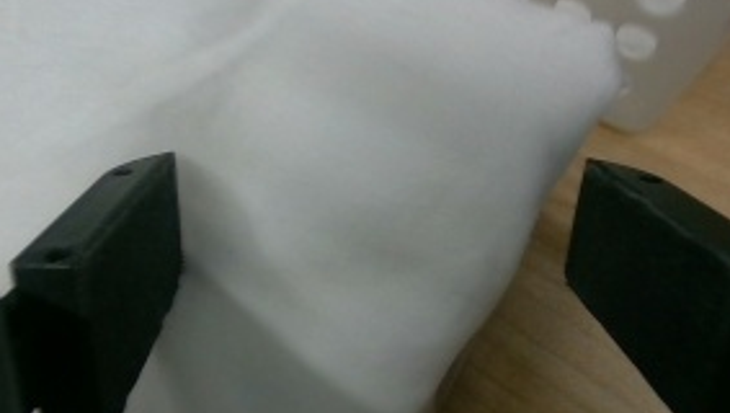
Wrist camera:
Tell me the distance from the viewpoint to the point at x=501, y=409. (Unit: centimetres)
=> 13.6 centimetres
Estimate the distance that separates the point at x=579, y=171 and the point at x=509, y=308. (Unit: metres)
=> 0.044 metres
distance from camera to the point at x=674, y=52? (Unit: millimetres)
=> 127 millimetres
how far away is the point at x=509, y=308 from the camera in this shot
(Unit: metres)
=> 0.144 metres
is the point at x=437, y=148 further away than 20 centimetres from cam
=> No
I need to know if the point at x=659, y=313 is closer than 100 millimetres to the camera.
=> Yes
